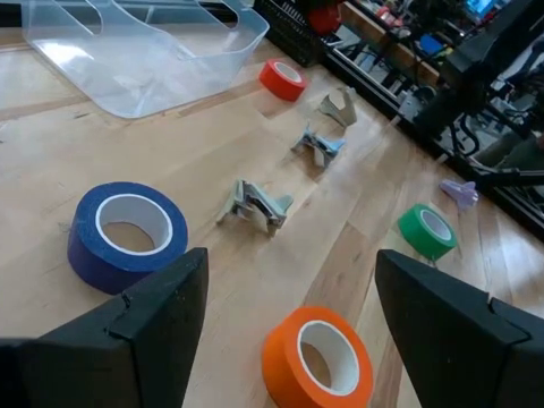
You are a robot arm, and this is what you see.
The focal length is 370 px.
(1) Camera distance of the surface at (278, 262) (millimeters)? Return JSON.
Solution: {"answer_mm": 279}
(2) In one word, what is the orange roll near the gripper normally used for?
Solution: Sticking
(3) If I'm looking through this camera, how far away is the surface at (533, 37) (millimeters)? Return JSON.
Solution: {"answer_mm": 575}
(4) What is the depth value of the surface at (88, 298) (millimeters)? Return JSON.
Solution: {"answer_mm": 185}
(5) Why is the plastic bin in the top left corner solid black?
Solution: That bin isn't black; it's clear plastic.
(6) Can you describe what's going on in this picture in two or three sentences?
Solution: A wooden tabletop holds rolls of tape in blue, orange, red and green, along with several small clip-like objects. A clear plastic bin sits at the top left, and two dark gripper fingers reach in from the bottom. Cables and other equipment clutter the background at the top right.
